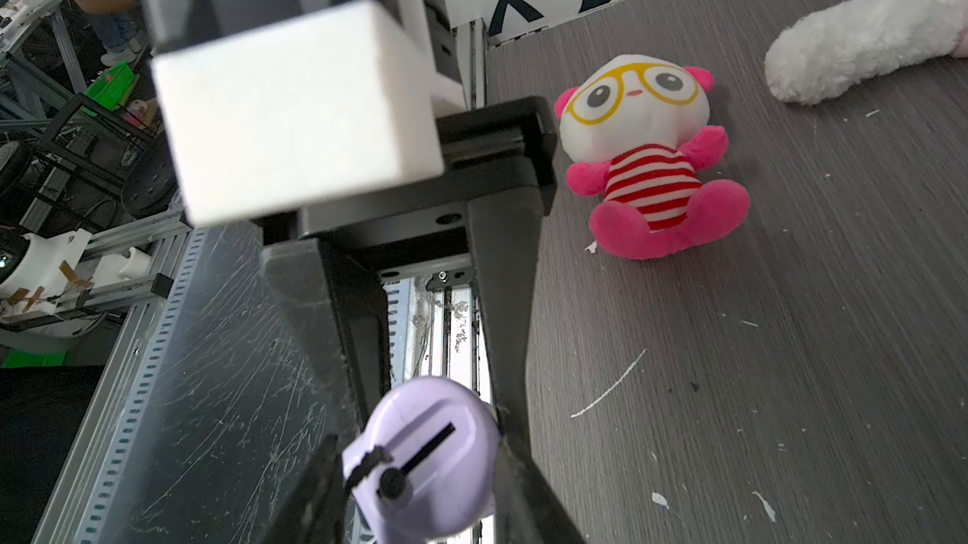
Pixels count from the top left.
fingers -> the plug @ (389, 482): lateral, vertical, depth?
0.4 inches left, 0.5 inches down and 0.1 inches forward in the hand's frame.
